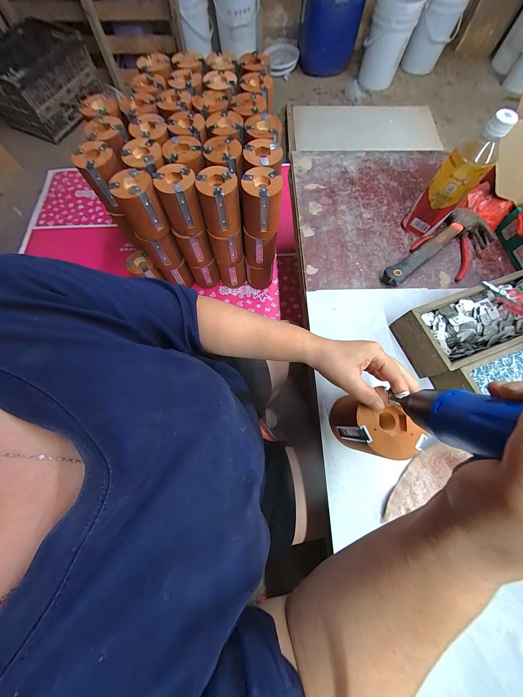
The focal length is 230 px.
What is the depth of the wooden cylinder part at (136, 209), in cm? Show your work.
Opposite edges: (121, 170), (159, 239)
True size ~ 16.4 cm
Size in the image = sqrt((159 - 121)**2 + (239 - 170)**2) = 79 px
Depth = focal length * true size / size in the image = 230 * 16.4 / 79 = 47.7 cm
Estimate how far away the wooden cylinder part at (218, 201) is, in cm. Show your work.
Opposite edges: (211, 166), (228, 236)
True size ~ 15.3 cm
Size in the image = sqrt((228 - 211)**2 + (236 - 166)**2) = 72 px
Depth = focal length * true size / size in the image = 230 * 15.3 / 72 = 48.9 cm
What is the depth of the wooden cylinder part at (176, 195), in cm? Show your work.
Opposite edges: (171, 164), (185, 236)
True size ~ 15.4 cm
Size in the image = sqrt((185 - 171)**2 + (236 - 164)**2) = 73 px
Depth = focal length * true size / size in the image = 230 * 15.4 / 73 = 48.5 cm
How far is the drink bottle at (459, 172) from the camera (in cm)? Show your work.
Opposite edges: (515, 111), (407, 231)
True size ~ 28.1 cm
Size in the image = sqrt((515 - 407)**2 + (231 - 111)**2) = 161 px
Depth = focal length * true size / size in the image = 230 * 28.1 / 161 = 40.1 cm
